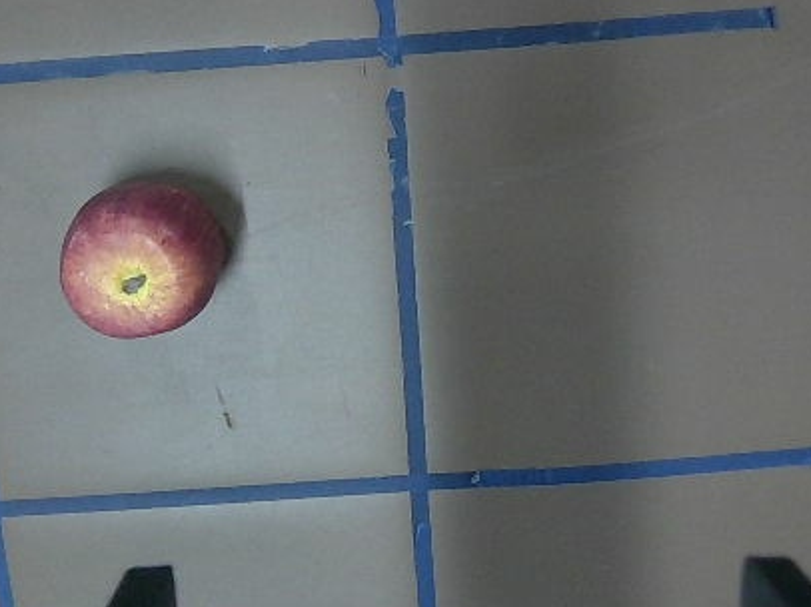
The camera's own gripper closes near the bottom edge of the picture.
Input: how far forward must the claw go to be level with the red apple
Output: 0.265 meters.
Input: In the wrist view, how should the gripper be shifted to sit in line with the red apple?
Output: Left by 0.123 meters, up by 0.022 meters.
